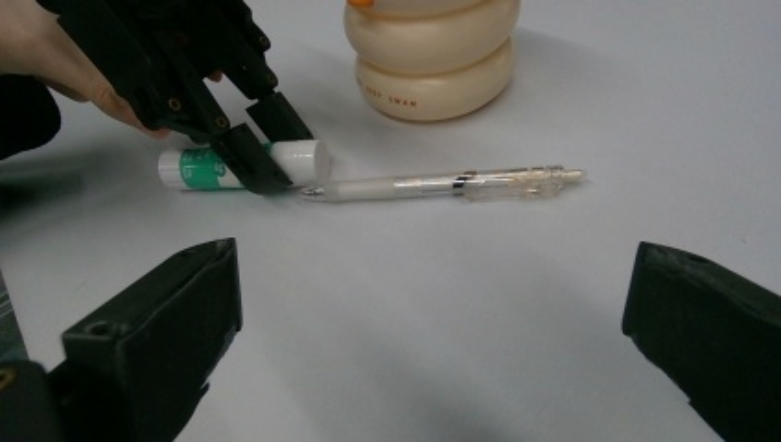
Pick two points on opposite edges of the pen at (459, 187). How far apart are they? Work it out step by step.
Physical size: about 14.4 cm
Edge pixels: (303, 198), (580, 179)
Apparent size = sqrt((580 - 303)^2 + (198 - 179)^2) = 278 px
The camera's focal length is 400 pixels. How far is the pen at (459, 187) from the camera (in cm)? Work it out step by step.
Distance = focal length * physical size / apparent size = 400 * 14.4 / 278 = 20.7 cm
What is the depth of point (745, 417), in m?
0.064
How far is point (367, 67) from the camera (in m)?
0.236
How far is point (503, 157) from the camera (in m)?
0.219
